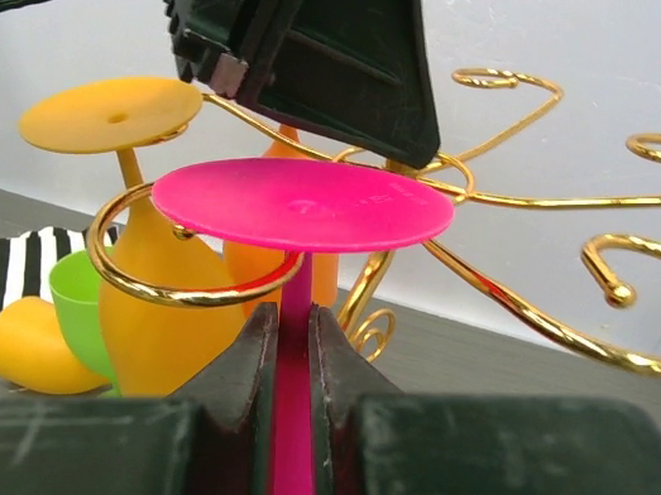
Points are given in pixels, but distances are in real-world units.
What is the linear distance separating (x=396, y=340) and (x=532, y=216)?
0.745 ft

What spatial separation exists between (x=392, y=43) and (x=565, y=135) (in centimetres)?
49.0

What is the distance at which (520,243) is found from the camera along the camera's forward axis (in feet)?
2.114

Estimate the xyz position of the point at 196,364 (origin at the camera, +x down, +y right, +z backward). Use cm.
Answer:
(5.6, -6.4, -23.3)

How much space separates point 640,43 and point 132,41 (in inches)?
23.55

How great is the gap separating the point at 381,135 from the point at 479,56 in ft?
1.474

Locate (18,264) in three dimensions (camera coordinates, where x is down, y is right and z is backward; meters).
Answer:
(0.022, -0.403, -0.614)

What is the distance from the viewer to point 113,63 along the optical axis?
672mm

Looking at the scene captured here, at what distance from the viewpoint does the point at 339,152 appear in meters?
0.637

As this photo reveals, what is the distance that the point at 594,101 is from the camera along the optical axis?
0.556 meters

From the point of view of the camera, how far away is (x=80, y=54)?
2.224 feet

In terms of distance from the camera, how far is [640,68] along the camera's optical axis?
0.533 m

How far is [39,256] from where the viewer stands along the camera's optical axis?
634 mm

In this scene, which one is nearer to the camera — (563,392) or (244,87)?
(244,87)

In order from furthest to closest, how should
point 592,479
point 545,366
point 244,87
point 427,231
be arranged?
point 545,366 > point 244,87 > point 427,231 > point 592,479

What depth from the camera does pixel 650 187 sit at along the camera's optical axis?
579 millimetres

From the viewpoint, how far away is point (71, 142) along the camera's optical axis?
0.564ft

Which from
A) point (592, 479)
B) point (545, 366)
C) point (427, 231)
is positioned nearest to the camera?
point (592, 479)

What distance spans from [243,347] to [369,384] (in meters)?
0.031

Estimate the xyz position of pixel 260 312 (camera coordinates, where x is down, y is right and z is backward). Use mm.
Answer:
(18, -19, -132)

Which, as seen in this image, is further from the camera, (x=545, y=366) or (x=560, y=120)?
(x=545, y=366)

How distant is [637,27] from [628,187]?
0.170 m

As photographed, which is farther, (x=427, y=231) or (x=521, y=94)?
(x=521, y=94)
